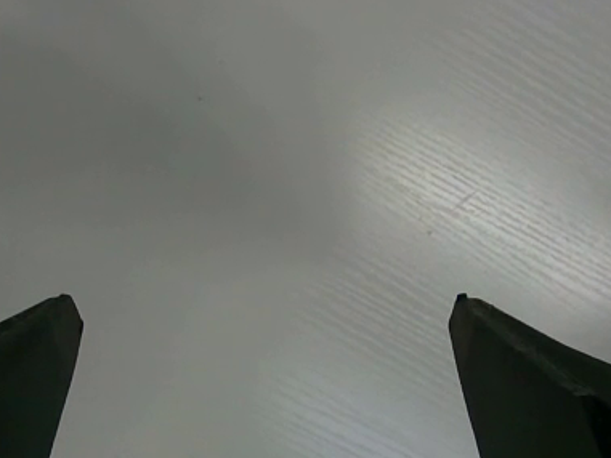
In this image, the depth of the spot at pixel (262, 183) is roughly 28 centimetres.
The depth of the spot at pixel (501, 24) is 27 centimetres.
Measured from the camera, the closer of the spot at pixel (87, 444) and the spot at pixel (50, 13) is the spot at pixel (50, 13).
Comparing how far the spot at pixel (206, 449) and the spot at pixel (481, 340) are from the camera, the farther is the spot at pixel (206, 449).
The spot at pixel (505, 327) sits 12 centimetres from the camera.
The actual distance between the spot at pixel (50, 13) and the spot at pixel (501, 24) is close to 19 centimetres.
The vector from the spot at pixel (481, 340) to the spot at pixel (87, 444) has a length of 25 centimetres.
